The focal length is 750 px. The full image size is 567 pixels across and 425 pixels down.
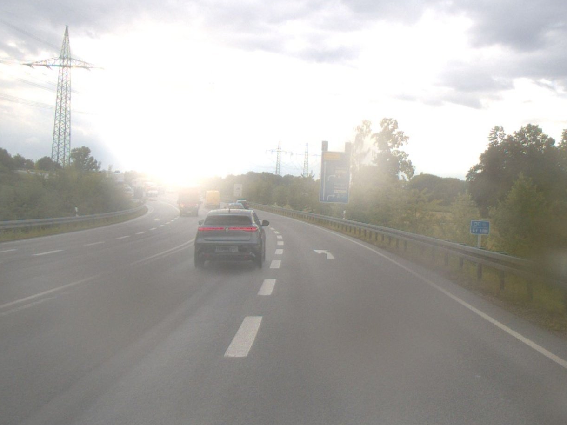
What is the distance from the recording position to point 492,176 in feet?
63.7

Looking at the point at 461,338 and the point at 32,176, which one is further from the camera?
the point at 32,176

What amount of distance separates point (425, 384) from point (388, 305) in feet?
18.5

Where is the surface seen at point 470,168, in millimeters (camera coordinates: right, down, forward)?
(4948, -1105, 19606)

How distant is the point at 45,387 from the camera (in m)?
6.71

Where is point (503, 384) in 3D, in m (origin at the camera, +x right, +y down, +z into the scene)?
(1.97, 1.47, 6.65)

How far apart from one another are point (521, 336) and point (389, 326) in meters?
1.75

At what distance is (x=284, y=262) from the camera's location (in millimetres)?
22489

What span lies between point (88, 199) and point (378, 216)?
26110 mm

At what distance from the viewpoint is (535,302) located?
13071mm

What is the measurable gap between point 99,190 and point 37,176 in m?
12.2

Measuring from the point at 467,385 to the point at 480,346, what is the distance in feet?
6.94

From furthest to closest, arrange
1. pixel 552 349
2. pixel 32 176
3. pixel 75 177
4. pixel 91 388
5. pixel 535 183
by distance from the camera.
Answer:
pixel 75 177
pixel 32 176
pixel 535 183
pixel 552 349
pixel 91 388

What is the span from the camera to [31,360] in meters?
7.92

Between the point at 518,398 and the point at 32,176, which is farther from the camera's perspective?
the point at 32,176

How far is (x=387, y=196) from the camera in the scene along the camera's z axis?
6467 centimetres

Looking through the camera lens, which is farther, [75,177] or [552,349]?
[75,177]

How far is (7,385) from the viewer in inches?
270

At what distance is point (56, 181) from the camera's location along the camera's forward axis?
72.4m

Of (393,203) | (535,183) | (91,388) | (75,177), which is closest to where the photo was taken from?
(91,388)

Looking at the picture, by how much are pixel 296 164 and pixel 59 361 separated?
63.1 m

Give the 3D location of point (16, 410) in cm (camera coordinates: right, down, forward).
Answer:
(-208, 148, 599)

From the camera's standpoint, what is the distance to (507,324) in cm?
1014
